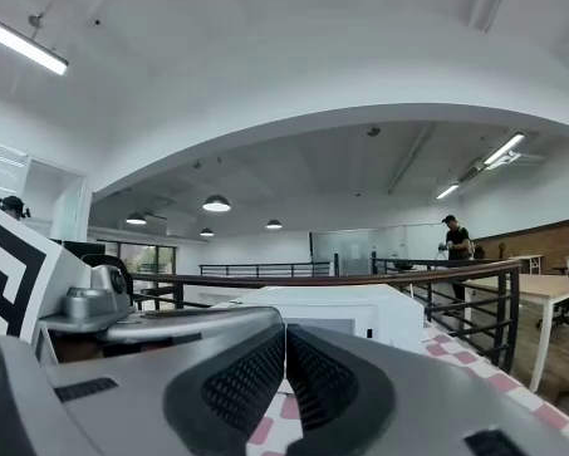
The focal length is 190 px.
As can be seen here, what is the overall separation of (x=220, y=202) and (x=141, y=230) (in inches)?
135.88

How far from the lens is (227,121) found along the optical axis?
1514 mm

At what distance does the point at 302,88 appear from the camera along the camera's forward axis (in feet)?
4.438

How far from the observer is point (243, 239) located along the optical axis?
233.65 inches

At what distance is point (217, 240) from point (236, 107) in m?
5.184

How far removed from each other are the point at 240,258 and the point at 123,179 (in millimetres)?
4262

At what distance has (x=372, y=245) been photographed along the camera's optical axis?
5.234m

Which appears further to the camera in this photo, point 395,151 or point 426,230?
point 426,230

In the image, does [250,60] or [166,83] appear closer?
[250,60]

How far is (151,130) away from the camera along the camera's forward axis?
189.6cm

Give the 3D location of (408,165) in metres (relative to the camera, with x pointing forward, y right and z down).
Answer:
(3.970, 2.982, -1.534)

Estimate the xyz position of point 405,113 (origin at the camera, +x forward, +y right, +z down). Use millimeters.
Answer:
(1164, 901, -870)

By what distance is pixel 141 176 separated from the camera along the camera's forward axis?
1997mm

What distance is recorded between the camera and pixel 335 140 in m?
3.539

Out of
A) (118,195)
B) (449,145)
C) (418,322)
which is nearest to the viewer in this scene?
(418,322)

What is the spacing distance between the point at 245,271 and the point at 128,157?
4.395 meters

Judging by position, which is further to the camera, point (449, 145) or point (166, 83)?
point (449, 145)

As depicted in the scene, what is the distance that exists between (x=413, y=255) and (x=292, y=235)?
356.8 cm

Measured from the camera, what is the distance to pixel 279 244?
18.413ft

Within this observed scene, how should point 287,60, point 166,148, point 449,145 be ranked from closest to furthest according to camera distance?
point 287,60
point 166,148
point 449,145

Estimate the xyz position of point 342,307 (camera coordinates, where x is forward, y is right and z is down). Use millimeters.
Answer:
(391, 128, 175)

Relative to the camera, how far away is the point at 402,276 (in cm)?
98.7

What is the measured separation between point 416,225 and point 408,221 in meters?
0.257
